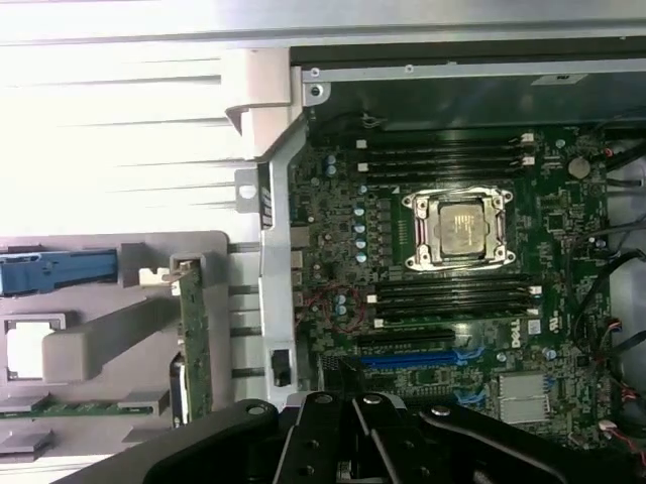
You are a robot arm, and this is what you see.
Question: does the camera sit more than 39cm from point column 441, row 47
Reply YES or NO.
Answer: NO

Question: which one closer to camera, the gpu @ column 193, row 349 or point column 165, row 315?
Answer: It looks like the gpu @ column 193, row 349 is nearer.

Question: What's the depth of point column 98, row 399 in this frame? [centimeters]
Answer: Around 37.0cm.

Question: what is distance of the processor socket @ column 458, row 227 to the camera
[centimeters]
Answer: I'd estimate 35.4cm.

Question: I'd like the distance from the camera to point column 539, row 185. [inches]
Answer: Roughly 14.3in from the viewpoint.

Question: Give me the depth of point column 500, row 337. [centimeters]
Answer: It's 36.5cm away.

